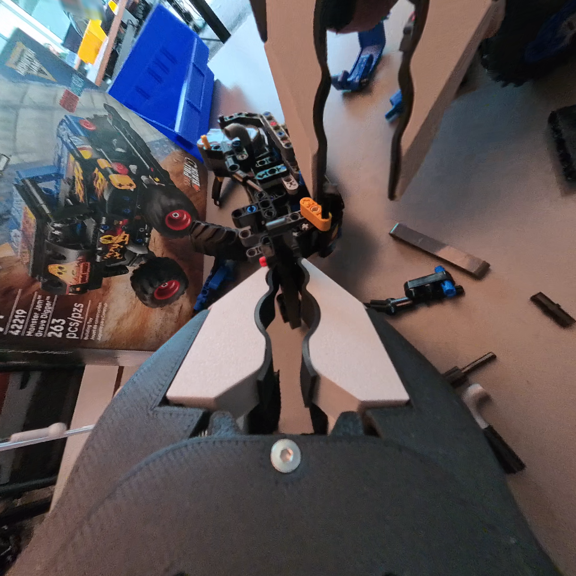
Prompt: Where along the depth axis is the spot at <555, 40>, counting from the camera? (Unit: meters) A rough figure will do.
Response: 0.11 meters.

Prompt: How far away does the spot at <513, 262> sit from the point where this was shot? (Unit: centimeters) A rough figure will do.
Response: I'd estimate 12 centimeters.

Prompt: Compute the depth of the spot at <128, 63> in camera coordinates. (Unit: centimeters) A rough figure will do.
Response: The depth is 40 centimeters.

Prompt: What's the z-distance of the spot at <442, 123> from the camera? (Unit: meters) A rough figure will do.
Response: Roughly 0.16 meters.

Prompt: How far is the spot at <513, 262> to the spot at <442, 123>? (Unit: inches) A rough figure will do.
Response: Roughly 4 inches.

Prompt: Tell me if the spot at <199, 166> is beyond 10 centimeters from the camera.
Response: yes

